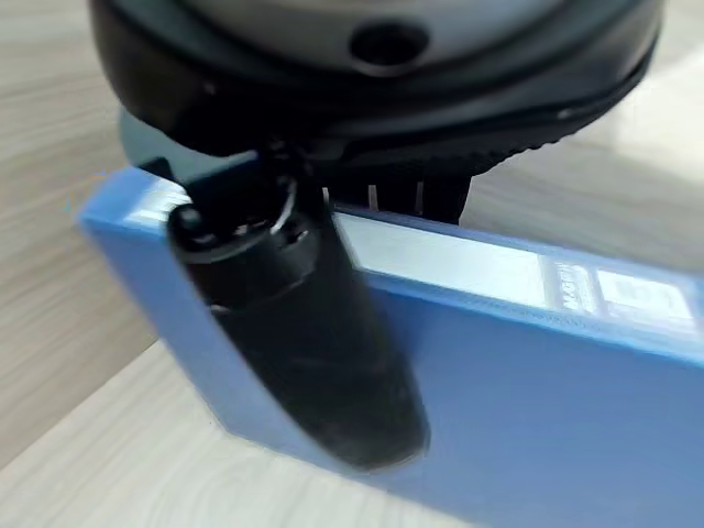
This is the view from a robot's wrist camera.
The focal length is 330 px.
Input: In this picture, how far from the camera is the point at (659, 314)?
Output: 9.2 centimetres
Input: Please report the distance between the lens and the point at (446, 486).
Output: 17.4 centimetres
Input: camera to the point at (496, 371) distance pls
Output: 10.3 centimetres
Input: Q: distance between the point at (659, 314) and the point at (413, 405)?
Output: 7.3 centimetres
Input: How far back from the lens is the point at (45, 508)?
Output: 21.4 centimetres
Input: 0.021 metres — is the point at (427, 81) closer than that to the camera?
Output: no
